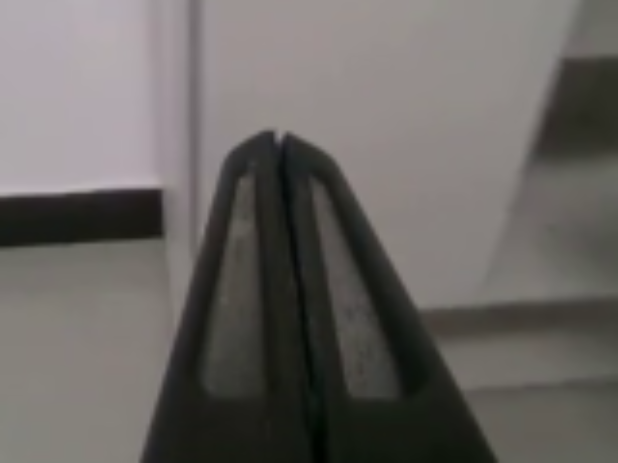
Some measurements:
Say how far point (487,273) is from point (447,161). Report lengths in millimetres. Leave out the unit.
123
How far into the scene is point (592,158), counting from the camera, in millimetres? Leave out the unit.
794
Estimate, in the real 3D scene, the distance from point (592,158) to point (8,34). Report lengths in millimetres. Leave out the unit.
565
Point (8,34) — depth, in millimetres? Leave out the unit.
637
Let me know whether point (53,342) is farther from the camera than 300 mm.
yes
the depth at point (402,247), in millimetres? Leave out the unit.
567
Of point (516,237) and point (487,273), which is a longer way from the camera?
point (516,237)
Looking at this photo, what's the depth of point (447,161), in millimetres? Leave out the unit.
525
